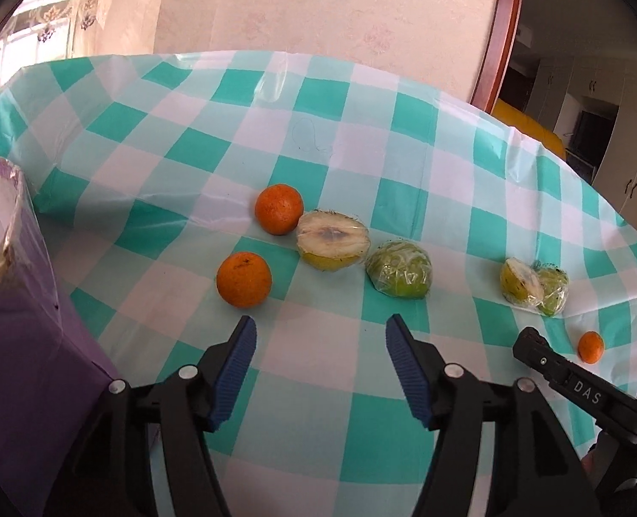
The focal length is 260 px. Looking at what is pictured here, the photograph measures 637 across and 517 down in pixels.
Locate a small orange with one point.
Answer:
(591, 346)

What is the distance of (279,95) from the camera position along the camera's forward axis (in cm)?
26.7

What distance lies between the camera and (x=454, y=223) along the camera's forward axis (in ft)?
0.86

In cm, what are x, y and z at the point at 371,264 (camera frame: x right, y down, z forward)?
(4.5, 0.5, 21.7)

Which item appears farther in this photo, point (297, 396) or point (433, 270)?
point (433, 270)

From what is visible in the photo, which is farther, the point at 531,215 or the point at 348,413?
the point at 531,215

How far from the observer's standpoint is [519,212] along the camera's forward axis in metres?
0.26

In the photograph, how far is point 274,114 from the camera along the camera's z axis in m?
0.27

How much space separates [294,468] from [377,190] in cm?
25.5

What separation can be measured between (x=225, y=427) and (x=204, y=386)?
0.07m

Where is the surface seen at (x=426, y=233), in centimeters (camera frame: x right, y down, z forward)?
(11.5, -2.6, 26.3)

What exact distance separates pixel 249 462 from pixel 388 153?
0.966 ft

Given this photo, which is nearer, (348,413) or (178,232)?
(348,413)

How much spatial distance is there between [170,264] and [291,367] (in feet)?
0.42

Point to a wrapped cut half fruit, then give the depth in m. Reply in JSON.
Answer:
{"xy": [334, 247], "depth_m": 0.199}

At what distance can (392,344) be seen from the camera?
10.8 centimetres

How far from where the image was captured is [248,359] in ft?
0.33

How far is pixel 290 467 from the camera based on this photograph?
0.10 m

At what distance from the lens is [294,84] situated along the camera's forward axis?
0.27 meters

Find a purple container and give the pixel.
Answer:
[21, 316]
